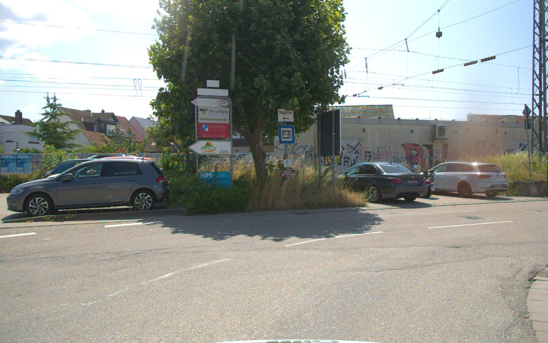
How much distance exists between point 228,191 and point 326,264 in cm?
741

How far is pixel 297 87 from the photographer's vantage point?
1404 cm

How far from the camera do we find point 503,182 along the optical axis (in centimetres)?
1843

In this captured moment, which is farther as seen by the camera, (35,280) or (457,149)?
(457,149)

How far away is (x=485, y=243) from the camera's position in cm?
913

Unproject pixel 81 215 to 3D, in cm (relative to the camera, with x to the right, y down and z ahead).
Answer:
(-507, 116, 1187)

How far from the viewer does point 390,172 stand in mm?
16359

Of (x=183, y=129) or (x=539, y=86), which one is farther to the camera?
(x=539, y=86)

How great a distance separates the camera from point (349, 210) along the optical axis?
14583mm

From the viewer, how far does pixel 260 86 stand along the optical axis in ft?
45.5

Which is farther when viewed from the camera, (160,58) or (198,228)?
(160,58)

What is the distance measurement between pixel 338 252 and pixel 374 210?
6678 mm

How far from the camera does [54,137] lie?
4882 centimetres

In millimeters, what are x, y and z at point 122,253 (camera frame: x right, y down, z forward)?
(-2794, 1438, 8253)

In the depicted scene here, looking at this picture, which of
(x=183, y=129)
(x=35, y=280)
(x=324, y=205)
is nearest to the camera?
(x=35, y=280)

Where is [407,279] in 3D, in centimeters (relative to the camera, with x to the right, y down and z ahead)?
(179, 145, 638)

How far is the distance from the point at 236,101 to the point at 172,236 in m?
7.67

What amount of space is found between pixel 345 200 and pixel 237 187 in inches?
143

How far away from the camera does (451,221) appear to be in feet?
39.7

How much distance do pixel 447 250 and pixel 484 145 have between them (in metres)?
20.7

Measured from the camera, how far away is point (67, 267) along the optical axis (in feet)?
22.6

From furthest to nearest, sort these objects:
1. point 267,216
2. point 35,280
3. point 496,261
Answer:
point 267,216 > point 496,261 > point 35,280

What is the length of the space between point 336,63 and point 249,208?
538 centimetres
